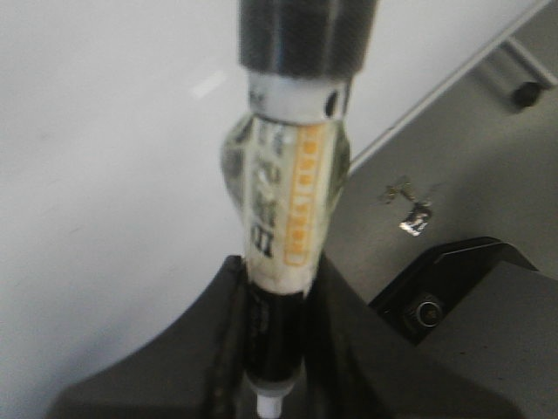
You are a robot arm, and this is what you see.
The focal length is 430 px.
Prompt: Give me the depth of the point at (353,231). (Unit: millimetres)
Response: Around 1148 mm.

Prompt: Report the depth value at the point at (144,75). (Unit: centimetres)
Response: 25.2 cm or so.

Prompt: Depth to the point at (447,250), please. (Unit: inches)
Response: Estimated at 40.8 in.

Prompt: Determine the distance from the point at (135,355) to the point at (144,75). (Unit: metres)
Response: roughly 0.211 m

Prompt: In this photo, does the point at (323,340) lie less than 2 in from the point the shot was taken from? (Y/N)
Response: N

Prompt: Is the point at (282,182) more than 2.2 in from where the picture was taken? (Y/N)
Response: Y

